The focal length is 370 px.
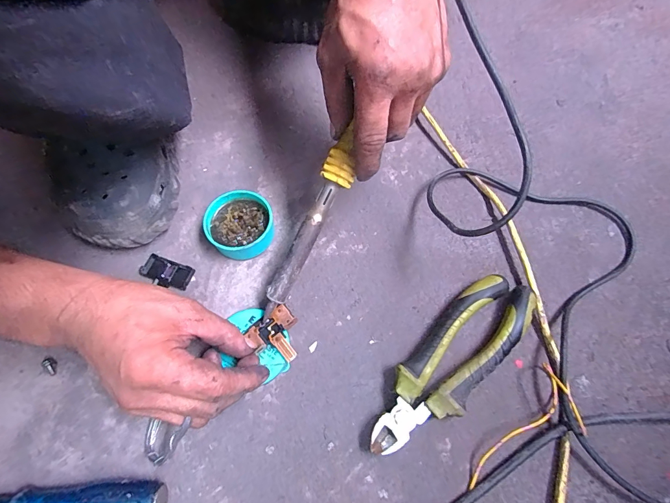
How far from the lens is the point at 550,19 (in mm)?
468

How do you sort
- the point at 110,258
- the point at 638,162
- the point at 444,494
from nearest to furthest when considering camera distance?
the point at 444,494, the point at 110,258, the point at 638,162

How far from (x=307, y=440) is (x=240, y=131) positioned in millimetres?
316

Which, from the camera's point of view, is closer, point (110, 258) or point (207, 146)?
point (110, 258)

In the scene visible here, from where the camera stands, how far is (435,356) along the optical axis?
0.291m

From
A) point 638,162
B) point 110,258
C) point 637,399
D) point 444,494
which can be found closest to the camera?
point 444,494

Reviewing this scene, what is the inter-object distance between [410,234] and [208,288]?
0.196m

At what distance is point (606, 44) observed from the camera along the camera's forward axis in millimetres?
453

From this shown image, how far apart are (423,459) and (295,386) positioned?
0.114m

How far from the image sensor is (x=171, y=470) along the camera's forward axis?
0.279 m

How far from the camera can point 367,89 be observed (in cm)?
23.1

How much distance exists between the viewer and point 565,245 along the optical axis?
350 mm

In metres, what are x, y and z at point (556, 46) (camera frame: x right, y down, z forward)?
(0.272, -0.251, 0.449)

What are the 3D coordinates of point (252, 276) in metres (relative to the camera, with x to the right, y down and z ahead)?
(-0.077, 0.023, 0.339)

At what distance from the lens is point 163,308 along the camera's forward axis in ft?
0.826

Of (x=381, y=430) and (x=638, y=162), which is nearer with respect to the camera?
(x=381, y=430)

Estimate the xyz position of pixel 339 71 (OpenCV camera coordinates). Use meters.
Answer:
(0.003, -0.125, 0.254)

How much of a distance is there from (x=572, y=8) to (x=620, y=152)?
0.750 feet

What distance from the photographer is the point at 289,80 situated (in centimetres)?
43.3

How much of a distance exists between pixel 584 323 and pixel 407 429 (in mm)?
186

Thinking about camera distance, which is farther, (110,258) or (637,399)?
(110,258)

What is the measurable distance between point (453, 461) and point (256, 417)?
156 millimetres

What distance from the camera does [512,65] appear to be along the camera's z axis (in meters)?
0.438
